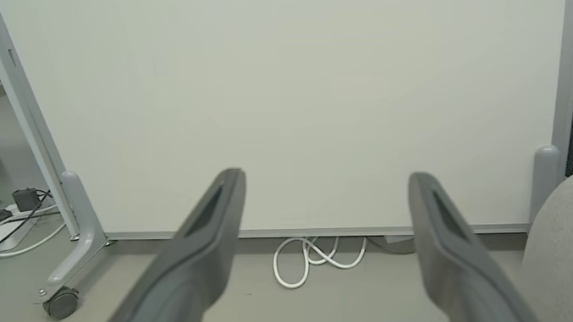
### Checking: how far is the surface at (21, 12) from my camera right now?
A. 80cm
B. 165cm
A. 80cm

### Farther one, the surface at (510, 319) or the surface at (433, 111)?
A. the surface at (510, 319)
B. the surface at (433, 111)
B. the surface at (433, 111)

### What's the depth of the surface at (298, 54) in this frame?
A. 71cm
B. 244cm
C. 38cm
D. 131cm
A. 71cm

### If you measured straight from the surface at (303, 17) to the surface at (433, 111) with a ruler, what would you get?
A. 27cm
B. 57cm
A. 27cm

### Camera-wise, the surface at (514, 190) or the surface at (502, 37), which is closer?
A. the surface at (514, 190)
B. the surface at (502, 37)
B. the surface at (502, 37)

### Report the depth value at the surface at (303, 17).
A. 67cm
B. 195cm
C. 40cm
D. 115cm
A. 67cm

